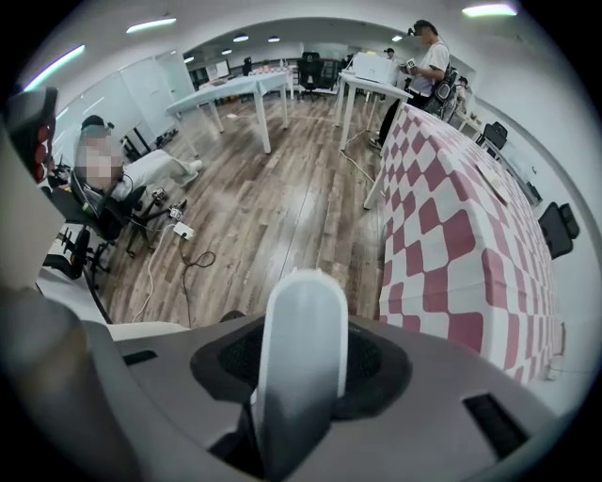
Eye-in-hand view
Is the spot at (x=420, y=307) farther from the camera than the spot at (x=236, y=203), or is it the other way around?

spot at (x=236, y=203)

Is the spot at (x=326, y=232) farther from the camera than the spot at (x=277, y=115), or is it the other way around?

spot at (x=277, y=115)

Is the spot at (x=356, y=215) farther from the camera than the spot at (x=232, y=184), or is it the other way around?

spot at (x=232, y=184)

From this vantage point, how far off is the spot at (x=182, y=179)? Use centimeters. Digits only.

117.2

